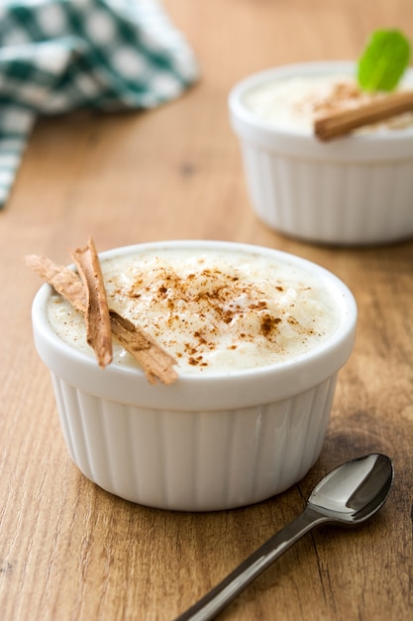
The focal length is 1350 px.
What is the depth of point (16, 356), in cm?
48.1
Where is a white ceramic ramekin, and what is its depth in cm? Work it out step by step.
Pixel: (196, 414)
Opposite edges: (62, 426), (330, 399)
Span in pixels = √((330 - 62)² + (426 - 399)²) = 269 px
Actual span ≈ 7.5 cm
Depth = focal length × actual span / span in pixels = 1350 × 7.5 / 269 = 37.6 cm
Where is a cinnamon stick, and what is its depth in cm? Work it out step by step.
Pixel: (118, 322)
Opposite edges: (27, 255), (175, 378)
Span in pixels = √((175 - 27)² + (378 - 255)²) = 192 px
Actual span ≈ 5.3 cm
Depth = focal length × actual span / span in pixels = 1350 × 5.3 / 192 = 37.3 cm
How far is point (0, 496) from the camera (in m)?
0.40
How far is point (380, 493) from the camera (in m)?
0.39
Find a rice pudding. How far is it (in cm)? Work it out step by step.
Pixel: (210, 307)
Opposite edges: (50, 301), (339, 314)
Span in pixels = √((339 - 50)² + (314 - 301)²) = 289 px
Actual span ≈ 8.4 cm
Depth = focal length × actual span / span in pixels = 1350 × 8.4 / 289 = 39.2 cm
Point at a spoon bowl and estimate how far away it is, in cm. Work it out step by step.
Pixel: (354, 490)
Opposite edges: (316, 511), (392, 465)
Span in pixels = √((392 - 316)² + (511 - 465)²) = 89 px
Actual span ≈ 2.6 cm
Depth = focal length × actual span / span in pixels = 1350 × 2.6 / 89 = 39.4 cm
